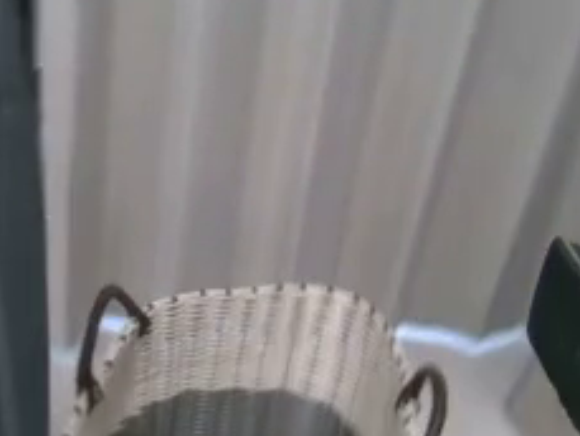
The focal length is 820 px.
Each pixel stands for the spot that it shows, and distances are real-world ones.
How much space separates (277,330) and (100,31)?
0.539 meters

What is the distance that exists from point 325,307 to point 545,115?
27.29 inches

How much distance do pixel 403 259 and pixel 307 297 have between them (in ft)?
2.017

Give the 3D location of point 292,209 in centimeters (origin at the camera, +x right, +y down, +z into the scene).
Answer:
(-0.1, -1.6, 144.4)

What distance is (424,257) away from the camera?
156.8cm

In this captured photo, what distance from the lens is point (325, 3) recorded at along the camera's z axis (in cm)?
126.4

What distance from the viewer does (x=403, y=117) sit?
139.6cm

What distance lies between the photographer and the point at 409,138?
141.8 centimetres

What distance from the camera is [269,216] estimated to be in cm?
144.2

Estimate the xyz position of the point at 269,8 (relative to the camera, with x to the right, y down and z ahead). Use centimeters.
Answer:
(-3.6, -31.2, 125.6)

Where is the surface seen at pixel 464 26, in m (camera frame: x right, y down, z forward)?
(0.263, -0.294, 1.340)

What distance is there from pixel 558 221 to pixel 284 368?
817 millimetres

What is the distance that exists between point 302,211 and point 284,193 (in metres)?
0.051

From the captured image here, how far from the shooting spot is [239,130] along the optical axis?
134.5 cm

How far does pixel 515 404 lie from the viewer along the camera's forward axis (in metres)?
1.504

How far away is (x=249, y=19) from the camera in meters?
1.255

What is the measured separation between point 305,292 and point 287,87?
46.4cm

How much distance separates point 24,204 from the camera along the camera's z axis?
0.497 metres
